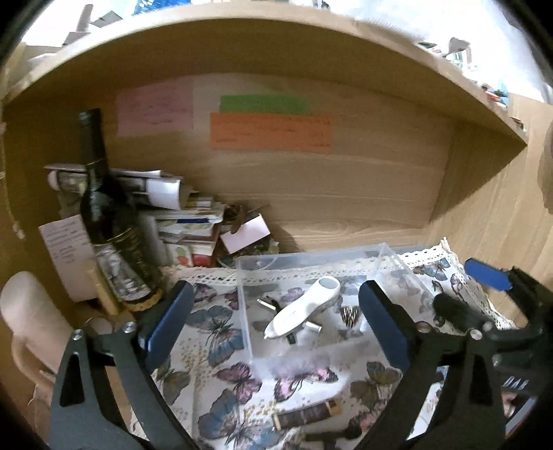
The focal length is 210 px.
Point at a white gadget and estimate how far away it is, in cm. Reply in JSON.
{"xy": [304, 310], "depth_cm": 26.3}
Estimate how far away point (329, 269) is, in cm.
37.2
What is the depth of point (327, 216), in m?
0.416
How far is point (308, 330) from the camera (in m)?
0.269
